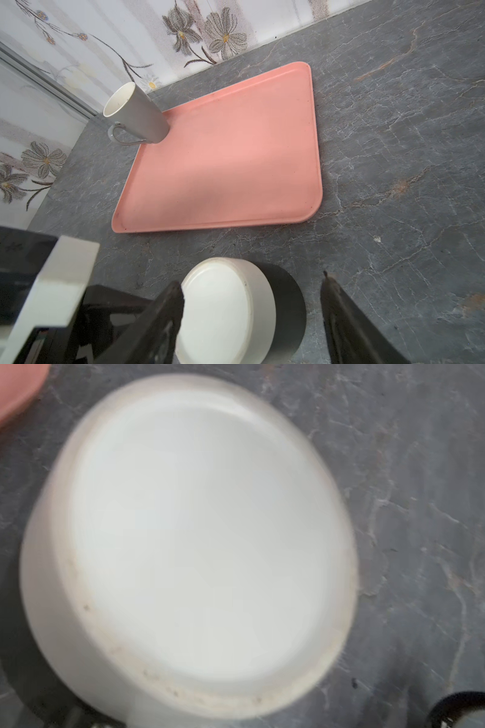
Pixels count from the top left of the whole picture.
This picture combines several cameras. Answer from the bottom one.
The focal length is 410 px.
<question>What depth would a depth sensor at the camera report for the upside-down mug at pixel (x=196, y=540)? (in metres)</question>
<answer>approx. 0.083 m</answer>
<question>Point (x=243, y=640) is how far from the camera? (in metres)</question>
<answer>approx. 0.082 m</answer>
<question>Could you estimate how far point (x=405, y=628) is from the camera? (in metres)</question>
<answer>approx. 0.256 m</answer>
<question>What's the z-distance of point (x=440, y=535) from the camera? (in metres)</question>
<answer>approx. 0.296 m</answer>
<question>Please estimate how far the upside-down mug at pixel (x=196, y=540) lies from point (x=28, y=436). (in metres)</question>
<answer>approx. 0.130 m</answer>
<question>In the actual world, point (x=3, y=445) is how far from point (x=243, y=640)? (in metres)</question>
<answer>approx. 0.144 m</answer>
